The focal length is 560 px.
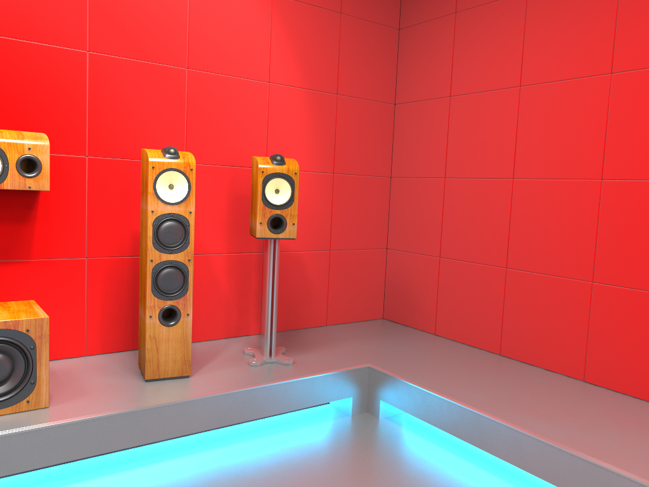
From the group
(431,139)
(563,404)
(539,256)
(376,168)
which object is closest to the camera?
(563,404)

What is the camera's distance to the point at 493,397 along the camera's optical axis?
98.9 inches

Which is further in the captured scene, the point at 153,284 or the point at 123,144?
the point at 123,144

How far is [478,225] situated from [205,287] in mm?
1626

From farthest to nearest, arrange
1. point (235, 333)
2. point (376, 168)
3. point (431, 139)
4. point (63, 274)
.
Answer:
point (376, 168) → point (431, 139) → point (235, 333) → point (63, 274)

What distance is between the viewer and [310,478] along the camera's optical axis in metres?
2.23

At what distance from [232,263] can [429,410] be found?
54.8 inches

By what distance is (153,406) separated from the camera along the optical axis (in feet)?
7.36

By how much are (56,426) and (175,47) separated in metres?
1.92

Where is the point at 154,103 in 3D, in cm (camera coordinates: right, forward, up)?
(-88, 291, 72)

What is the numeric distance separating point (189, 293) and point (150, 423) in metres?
0.59

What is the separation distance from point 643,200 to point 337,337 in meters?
1.80

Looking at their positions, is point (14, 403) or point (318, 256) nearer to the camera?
point (14, 403)

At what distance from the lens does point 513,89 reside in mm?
3102

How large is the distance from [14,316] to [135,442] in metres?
0.67

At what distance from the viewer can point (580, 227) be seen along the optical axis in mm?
2798

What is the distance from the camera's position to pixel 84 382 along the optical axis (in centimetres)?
248

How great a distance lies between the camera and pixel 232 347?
3124 millimetres

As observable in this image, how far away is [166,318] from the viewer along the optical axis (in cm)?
259

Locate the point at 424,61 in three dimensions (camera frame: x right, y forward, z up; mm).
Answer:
(650, 3634, 1178)

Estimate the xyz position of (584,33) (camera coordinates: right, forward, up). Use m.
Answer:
(1.28, 2.76, 1.03)

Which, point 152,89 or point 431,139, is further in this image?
point 431,139

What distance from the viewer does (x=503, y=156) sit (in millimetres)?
3160
